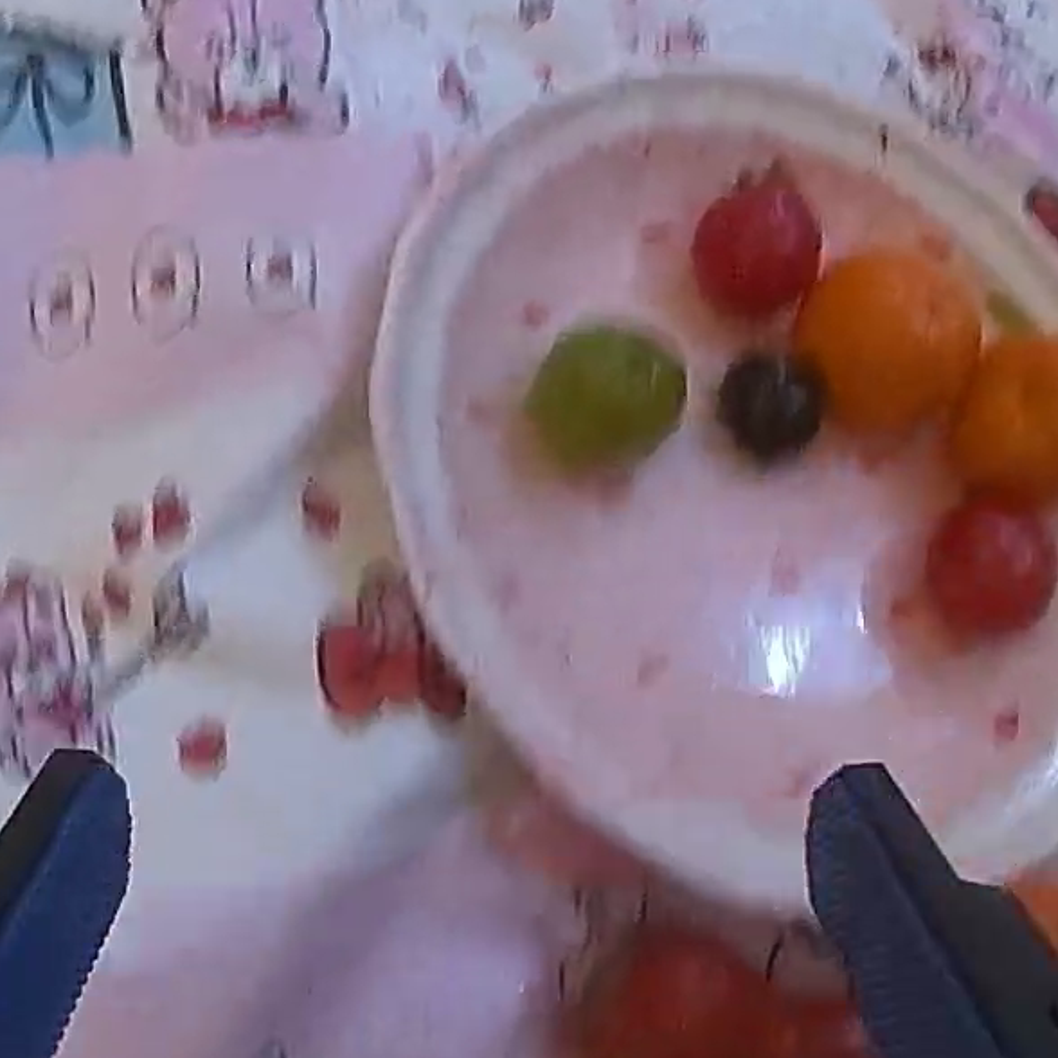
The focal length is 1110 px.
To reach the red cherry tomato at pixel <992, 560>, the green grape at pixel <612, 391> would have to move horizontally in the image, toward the right.
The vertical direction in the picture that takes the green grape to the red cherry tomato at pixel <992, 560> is down.
